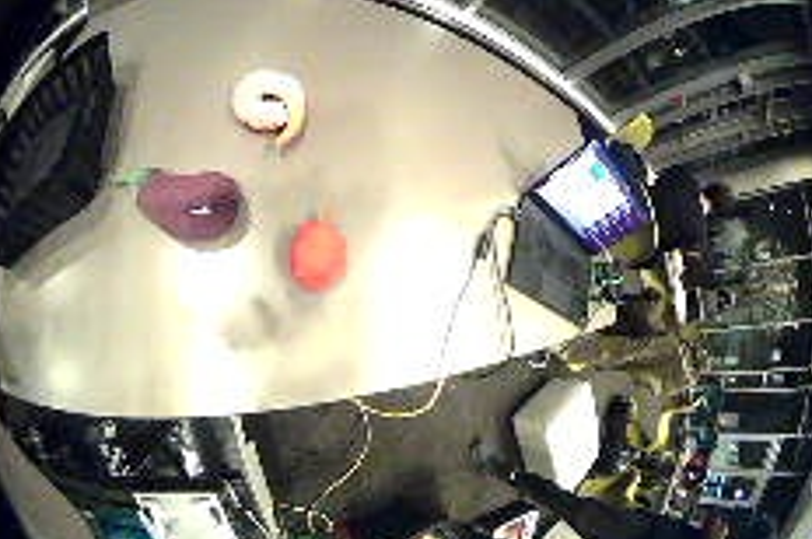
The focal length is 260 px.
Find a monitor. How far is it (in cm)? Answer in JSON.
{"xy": [589, 194], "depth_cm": 60.0}
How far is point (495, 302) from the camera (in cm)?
55.1
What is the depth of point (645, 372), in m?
1.20
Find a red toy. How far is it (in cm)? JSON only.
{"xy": [316, 253], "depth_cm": 31.2}
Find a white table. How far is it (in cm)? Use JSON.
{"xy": [407, 152], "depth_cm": 46.7}
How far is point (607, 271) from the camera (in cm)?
78.9
